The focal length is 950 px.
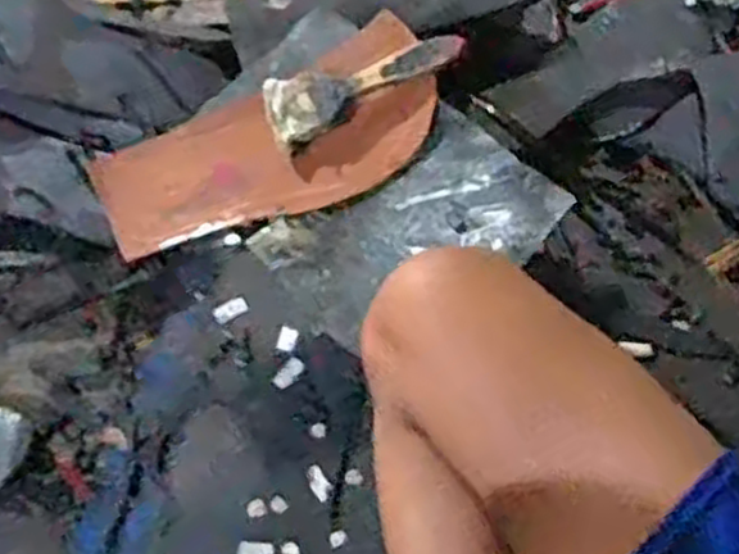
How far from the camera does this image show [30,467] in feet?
2.456

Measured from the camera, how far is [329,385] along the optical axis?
0.735 m

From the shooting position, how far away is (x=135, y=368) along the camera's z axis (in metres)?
0.779

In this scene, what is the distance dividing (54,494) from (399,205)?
0.326 m

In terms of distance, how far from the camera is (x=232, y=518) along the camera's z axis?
70.2cm

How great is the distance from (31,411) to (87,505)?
0.292 feet

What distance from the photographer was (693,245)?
720mm

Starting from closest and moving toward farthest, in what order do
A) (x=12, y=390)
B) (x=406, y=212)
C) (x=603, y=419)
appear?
(x=603, y=419) → (x=406, y=212) → (x=12, y=390)

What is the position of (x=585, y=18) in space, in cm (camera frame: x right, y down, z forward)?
(19.1, -22.8, 81.6)

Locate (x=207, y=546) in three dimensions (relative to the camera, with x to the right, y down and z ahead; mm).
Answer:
(-109, 189, 699)

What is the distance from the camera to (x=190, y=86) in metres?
0.810

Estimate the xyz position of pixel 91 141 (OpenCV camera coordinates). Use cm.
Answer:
(-21.4, -10.8, 80.3)

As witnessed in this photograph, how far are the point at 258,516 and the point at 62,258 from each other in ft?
0.868

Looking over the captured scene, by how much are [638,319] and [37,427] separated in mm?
458

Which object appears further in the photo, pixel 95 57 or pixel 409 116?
pixel 95 57

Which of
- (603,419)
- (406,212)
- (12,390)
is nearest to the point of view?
(603,419)

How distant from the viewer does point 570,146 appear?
75.7cm

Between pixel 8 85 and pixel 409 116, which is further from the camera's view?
pixel 8 85

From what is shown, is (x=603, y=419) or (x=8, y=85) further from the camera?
(x=8, y=85)

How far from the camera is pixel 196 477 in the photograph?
2.374ft

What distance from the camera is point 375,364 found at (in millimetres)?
569

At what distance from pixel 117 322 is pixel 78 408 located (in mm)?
71

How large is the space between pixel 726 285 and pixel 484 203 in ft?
0.680
